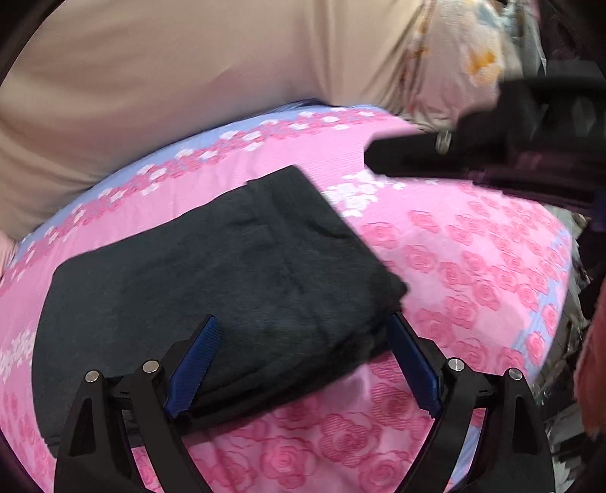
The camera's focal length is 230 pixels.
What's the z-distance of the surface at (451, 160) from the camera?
About 65 mm.
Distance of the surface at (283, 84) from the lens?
About 463 mm.
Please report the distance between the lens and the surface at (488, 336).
About 132 mm.
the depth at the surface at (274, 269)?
About 143 mm.
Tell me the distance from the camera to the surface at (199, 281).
About 143 mm.
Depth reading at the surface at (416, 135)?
About 74 mm.
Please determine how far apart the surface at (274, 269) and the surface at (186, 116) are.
About 455 mm.
